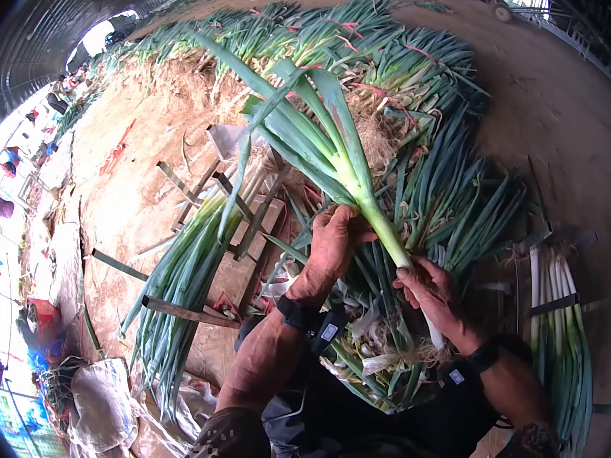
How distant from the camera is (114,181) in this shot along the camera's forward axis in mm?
1434

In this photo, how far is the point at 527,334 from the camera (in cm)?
46.3

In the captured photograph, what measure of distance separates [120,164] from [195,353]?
1.589 meters

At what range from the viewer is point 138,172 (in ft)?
4.667

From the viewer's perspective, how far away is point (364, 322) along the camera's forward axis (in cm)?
67.1

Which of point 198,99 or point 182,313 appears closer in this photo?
point 182,313

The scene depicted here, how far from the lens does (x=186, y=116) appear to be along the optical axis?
152.2 cm

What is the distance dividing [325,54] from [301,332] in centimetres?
121.4

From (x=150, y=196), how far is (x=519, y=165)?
2043 mm

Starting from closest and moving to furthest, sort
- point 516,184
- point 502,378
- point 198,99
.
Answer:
point 502,378 < point 516,184 < point 198,99

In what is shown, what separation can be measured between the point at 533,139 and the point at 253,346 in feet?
5.751

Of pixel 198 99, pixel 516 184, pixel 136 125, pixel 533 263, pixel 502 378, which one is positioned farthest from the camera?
pixel 136 125

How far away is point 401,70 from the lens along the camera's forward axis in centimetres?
84.2

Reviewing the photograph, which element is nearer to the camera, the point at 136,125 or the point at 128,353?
the point at 128,353

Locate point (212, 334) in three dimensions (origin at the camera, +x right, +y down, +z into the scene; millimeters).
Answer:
(-369, 410, 863)

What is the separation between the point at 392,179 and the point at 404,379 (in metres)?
0.727

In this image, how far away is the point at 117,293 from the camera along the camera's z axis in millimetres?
1016

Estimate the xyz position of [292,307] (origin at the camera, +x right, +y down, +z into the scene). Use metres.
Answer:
(-0.018, 0.106, 0.323)

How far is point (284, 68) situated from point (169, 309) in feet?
1.842

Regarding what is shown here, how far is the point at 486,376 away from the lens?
238 millimetres

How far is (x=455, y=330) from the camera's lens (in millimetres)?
291

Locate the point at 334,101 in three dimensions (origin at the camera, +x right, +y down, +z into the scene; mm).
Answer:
(39, -181, 318)

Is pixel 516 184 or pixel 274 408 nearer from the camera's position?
pixel 274 408
